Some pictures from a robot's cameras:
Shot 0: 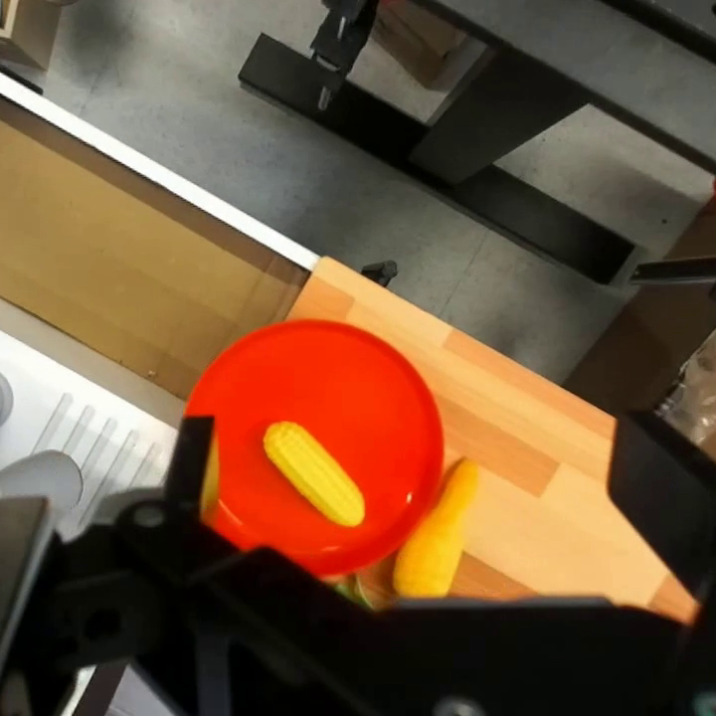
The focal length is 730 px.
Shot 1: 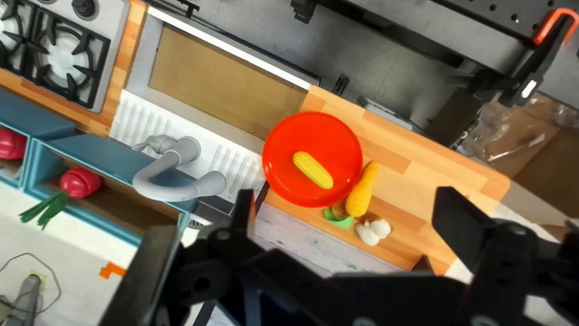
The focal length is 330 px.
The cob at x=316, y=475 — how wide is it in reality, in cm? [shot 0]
3.5
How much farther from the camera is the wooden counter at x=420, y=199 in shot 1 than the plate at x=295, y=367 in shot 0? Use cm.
11.1
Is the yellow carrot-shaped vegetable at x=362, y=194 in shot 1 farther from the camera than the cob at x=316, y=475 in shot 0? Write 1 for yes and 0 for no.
1
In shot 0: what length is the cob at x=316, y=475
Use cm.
9.6
